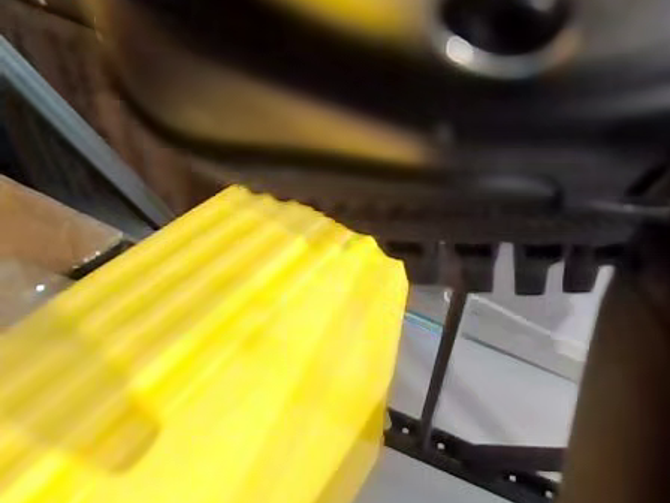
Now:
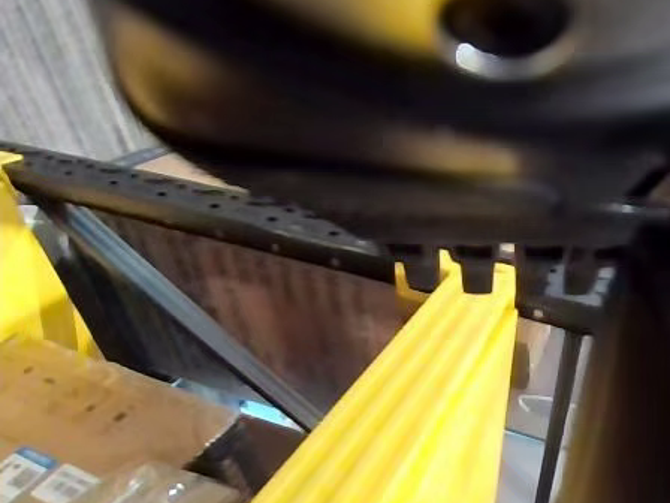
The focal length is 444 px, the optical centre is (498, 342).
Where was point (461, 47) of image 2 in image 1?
moved
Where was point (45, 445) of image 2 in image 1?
out of view
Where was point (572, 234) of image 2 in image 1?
on the gripper
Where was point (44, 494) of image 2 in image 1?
out of view
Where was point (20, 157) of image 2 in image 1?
out of view
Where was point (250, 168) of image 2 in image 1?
on the gripper
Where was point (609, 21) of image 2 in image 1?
on the gripper
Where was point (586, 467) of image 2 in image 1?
on the gripper
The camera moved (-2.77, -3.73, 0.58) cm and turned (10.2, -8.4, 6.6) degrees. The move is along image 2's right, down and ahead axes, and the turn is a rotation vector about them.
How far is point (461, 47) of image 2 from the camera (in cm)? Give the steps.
Match in image 1: it moved, so can't triangulate
Depth by eye ~ 4.2 cm
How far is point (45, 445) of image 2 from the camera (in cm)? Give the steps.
Match in image 1: out of view, so can't triangulate
Depth by eye ~ 37.4 cm
